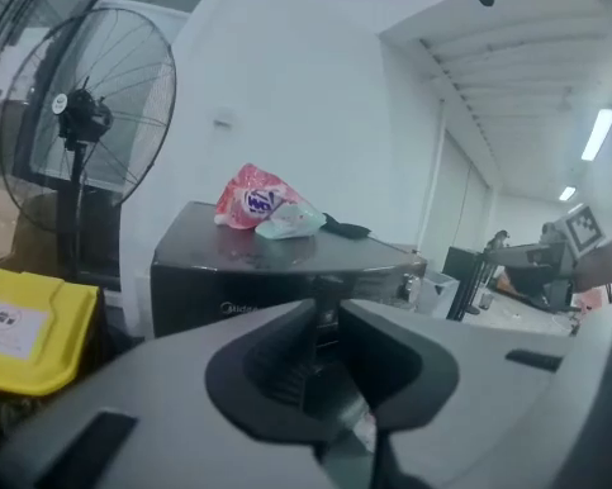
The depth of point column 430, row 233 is 230.9 centimeters.
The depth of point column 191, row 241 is 27.0 centimeters.
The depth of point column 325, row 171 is 110.2 centimeters.
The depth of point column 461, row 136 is 191.2 centimeters.
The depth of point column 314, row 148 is 101.7 centimeters.
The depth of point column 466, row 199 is 277.3 centimeters.
